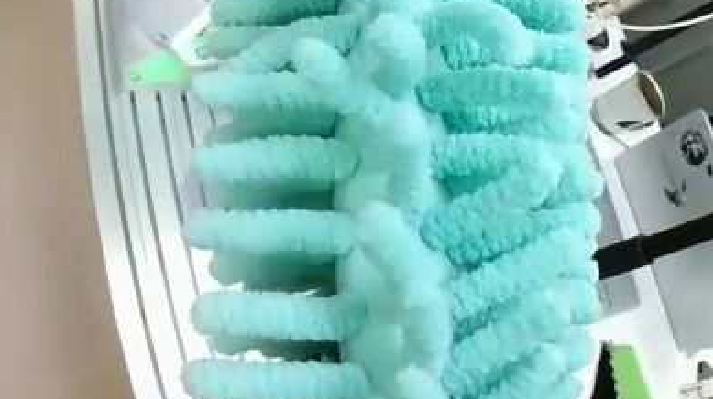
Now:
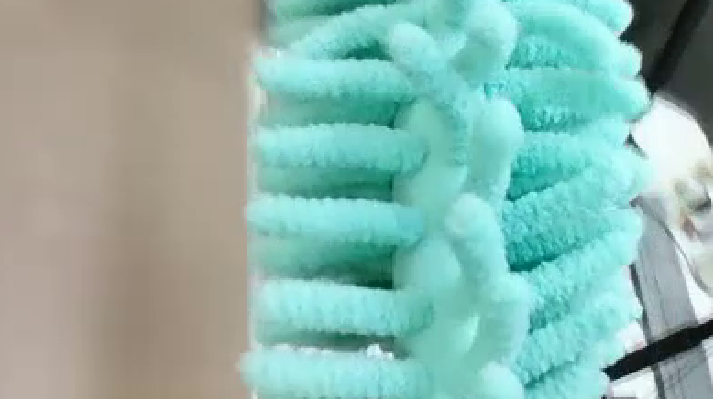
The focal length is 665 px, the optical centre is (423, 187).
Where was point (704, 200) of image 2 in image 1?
[600, 34]
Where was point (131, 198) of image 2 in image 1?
out of view
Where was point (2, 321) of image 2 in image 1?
out of view
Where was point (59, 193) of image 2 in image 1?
out of view
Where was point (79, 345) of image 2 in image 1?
out of view
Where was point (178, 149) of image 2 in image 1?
out of view
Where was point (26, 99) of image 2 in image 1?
out of view
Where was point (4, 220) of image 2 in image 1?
out of view
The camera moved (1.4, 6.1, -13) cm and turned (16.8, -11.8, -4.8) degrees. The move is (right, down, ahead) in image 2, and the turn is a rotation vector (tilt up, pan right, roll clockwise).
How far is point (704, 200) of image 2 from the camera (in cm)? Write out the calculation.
Match in image 1: (600, 34)
Lens distortion: too large to triangulate
Estimated depth ≈ 120.8 cm
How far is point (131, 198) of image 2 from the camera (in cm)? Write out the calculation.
Match in image 1: out of view, so can't triangulate
Estimated depth ≈ 54.0 cm
